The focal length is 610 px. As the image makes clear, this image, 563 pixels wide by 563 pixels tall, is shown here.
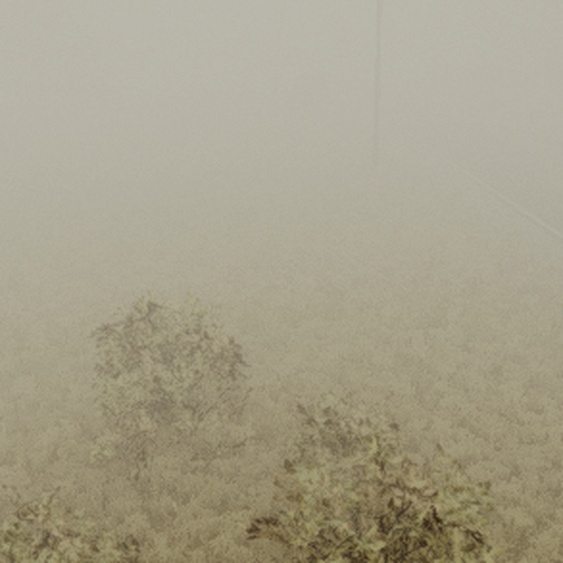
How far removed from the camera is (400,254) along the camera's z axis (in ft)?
75.0

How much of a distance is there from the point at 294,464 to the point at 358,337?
6338 millimetres

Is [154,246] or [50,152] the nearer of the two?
[154,246]

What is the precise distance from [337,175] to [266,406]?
22360 millimetres

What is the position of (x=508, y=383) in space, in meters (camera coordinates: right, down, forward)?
(5.18, 2.33, 13.75)

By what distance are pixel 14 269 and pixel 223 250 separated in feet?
24.6

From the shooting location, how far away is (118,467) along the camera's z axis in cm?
1182

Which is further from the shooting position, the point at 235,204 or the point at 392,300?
the point at 235,204

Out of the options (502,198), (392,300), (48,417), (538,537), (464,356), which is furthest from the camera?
(502,198)

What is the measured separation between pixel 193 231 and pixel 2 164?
19893mm

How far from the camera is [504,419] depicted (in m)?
12.7

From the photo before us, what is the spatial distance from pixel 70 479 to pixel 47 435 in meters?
1.34

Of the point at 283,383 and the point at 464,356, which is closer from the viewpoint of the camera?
the point at 283,383

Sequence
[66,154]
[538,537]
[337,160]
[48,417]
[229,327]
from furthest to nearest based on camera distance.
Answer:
[66,154]
[337,160]
[229,327]
[48,417]
[538,537]

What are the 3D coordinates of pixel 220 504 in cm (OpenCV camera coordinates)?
(-112, 414, 1125)

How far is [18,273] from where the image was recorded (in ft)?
68.1

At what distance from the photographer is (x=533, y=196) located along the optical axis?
29.0 m

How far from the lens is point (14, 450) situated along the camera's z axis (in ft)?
41.4
